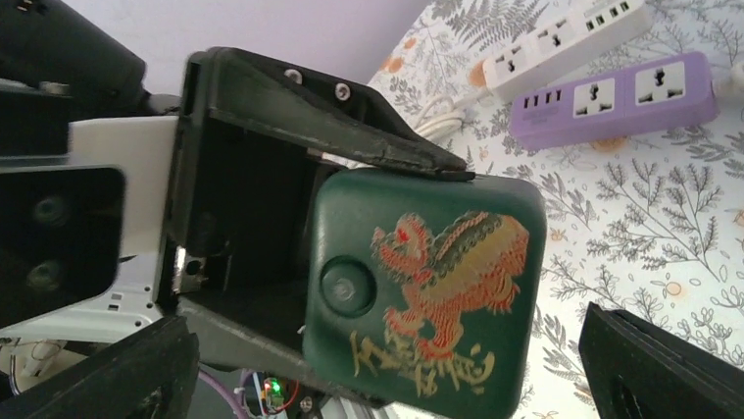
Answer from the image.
### Counting pixel rows from the top of the image, which of the purple power strip near column 648, row 97 or the dark green socket cube near column 428, row 244 has the lower row index?
The purple power strip.

### Suppose the dark green socket cube near column 428, row 244 is dragged straight away from the white power strip near column 608, row 19. Which way does it move in the camera's view, right or left?
Left.

### From the camera's view, which way should the purple power strip near column 648, row 97 be slid if it is meant to get closer to the dark green socket cube near column 428, row 244 sideways: right or left?
Left.

### Which direction of camera yaw, right or left, would bring the purple power strip near column 648, row 97 closer to the middle of the image?
Right.

### Suppose you skip the dark green socket cube near column 428, row 244 except when it is farther from the camera than the white power strip near column 608, row 19. Do you skip the dark green socket cube near column 428, row 244?
Yes.

